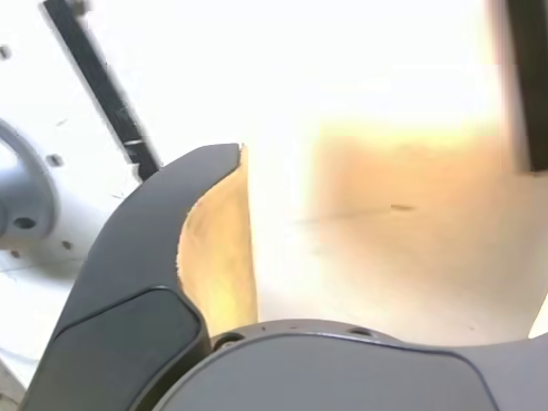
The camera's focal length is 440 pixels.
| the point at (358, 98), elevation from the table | 0cm |
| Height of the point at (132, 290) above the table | 14cm |
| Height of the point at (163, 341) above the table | 15cm |
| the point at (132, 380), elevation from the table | 16cm |
